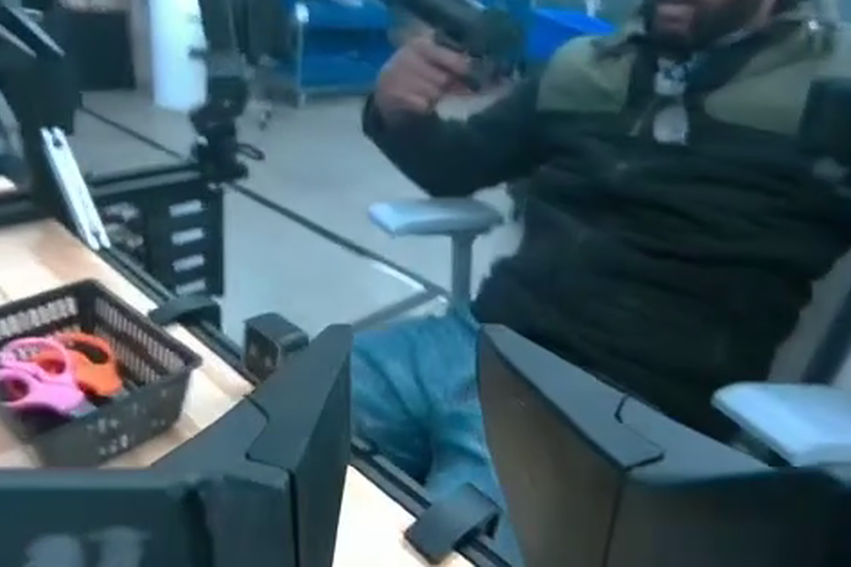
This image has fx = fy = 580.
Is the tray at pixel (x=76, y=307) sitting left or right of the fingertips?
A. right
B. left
B.
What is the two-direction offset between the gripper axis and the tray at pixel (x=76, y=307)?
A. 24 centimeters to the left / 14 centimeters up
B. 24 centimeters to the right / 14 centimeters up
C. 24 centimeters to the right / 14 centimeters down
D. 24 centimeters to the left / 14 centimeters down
D.
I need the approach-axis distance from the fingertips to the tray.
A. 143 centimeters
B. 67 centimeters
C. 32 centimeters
C.
